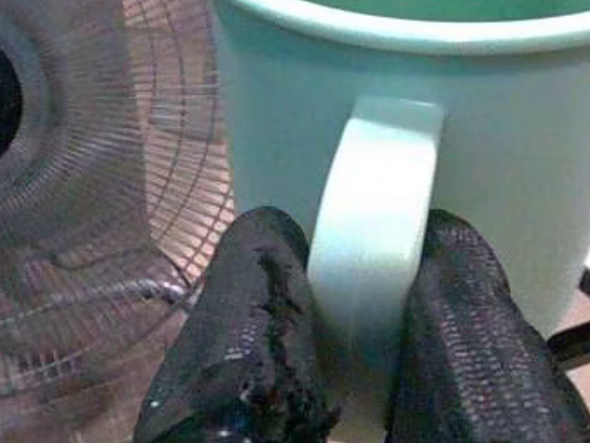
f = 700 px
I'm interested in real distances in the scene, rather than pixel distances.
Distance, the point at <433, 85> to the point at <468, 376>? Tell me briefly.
That's roughly 0.037 m.
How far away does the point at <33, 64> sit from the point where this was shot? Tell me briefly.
Depth: 0.401 m.
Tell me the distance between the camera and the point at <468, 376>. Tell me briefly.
Estimated at 0.062 m.
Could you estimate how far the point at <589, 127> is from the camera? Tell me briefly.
Roughly 0.097 m from the viewpoint.
